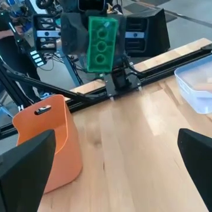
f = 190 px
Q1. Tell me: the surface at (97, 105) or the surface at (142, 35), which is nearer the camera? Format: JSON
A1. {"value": "surface at (142, 35)"}

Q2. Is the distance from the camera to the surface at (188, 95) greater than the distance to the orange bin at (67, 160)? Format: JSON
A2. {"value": true}

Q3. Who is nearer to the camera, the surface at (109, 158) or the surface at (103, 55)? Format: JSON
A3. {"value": "surface at (103, 55)"}

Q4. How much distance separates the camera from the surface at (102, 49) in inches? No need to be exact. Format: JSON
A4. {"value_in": 9}

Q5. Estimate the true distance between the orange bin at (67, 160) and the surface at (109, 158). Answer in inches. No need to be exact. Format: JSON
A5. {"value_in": 5}

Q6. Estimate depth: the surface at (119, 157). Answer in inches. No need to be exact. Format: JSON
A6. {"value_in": 19}

